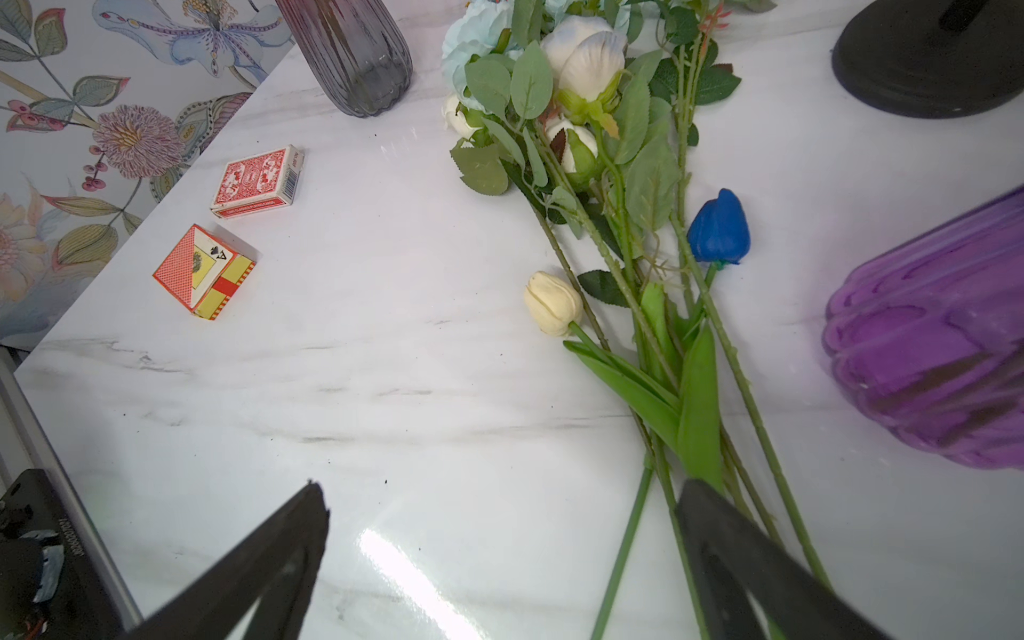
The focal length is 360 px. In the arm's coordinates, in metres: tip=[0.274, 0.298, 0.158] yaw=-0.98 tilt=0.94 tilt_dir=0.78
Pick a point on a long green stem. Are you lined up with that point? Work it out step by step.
Long green stem: at (648, 470)
Where the gripper would land if it went straight down: (560, 502)
Error right in the image ≈ 0.053 m
Error up in the image ≈ 0.016 m
Image right, in the arm's axes = (cos(yaw), sin(yaw)) = (cos(-0.98), sin(-0.98)) = (0.557, -0.830)
Image up, in the arm's axes = (-sin(yaw), cos(yaw)) = (0.830, 0.557)
Move = error right * image right + error up * image up = 0.053 * (0.557, -0.830) + 0.016 * (0.830, 0.557) = (0.043, -0.035) m
New position = tip + move = (0.274, 0.298) + (0.043, -0.035) = (0.317, 0.263) m
Length of the move = sqrt(0.043^2 + (-0.035)^2) = 0.055 m
Lined up (within 0.02 m)? 0.055 >= 0.02, so no
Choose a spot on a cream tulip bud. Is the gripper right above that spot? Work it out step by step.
Cream tulip bud: at (552, 298)
Where the gripper would land if it went straight down: (560, 502)
Error right in the image ≈ 0.006 m (measured in the arm's xy plane; from this camera angle, the point appears left of the landing spot)
Error up in the image ≈ 0.111 m
Image right, in the arm's axes = (cos(yaw), sin(yaw)) = (cos(-0.98), sin(-0.98)) = (0.557, -0.830)
Image up, in the arm's axes = (-sin(yaw), cos(yaw)) = (0.830, 0.557)
Move = error right * image right + error up * image up = 0.006 * (0.557, -0.830) + 0.111 * (0.830, 0.557) = (0.095, 0.057) m
New position = tip + move = (0.274, 0.298) + (0.095, 0.057) = (0.369, 0.355) m
Length of the move = sqrt(0.095^2 + 0.057^2) = 0.111 m
Lined up (within 0.02 m)? 0.111 >= 0.02, so no
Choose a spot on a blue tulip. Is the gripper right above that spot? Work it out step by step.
Blue tulip: at (720, 232)
Where the gripper would land if it went straight down: (560, 502)
Error right in the image ≈ 0.112 m
Error up in the image ≈ 0.140 m
Image right, in the arm's axes = (cos(yaw), sin(yaw)) = (cos(-0.98), sin(-0.98)) = (0.557, -0.830)
Image up, in the arm's axes = (-sin(yaw), cos(yaw)) = (0.830, 0.557)
Move = error right * image right + error up * image up = 0.112 * (0.557, -0.830) + 0.140 * (0.830, 0.557) = (0.179, -0.015) m
New position = tip + move = (0.274, 0.298) + (0.179, -0.015) = (0.453, 0.283) m
Length of the move = sqrt(0.179^2 + (-0.015)^2) = 0.180 m
Lined up (within 0.02 m)? 0.180 >= 0.02, so no
